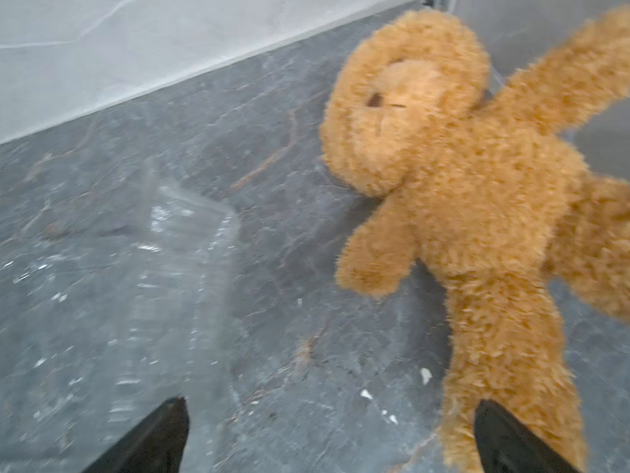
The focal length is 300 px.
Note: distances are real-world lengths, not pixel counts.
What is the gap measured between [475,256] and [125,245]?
30.8 centimetres

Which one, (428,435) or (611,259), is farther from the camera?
(428,435)

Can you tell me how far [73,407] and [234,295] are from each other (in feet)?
0.482

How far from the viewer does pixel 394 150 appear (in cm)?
20.0

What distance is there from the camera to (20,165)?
36.1 cm

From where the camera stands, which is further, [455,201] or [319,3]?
[319,3]

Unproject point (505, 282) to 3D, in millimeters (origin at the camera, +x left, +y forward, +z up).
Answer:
(-115, 171, -26)

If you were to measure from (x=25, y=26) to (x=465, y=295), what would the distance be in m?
0.449

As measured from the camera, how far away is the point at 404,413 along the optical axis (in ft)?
0.696

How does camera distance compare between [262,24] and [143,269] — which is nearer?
[143,269]

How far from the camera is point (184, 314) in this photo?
10.46 inches

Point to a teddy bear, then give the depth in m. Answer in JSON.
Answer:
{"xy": [477, 184], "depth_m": 0.182}

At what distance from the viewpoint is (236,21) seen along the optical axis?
35.6cm

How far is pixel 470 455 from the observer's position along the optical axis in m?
0.147

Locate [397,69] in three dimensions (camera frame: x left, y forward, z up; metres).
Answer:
(-0.054, 0.191, 0.101)

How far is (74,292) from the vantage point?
0.289m

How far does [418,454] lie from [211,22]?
43.9cm

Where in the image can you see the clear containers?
[184, 253]

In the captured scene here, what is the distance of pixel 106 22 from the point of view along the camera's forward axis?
12.69 inches
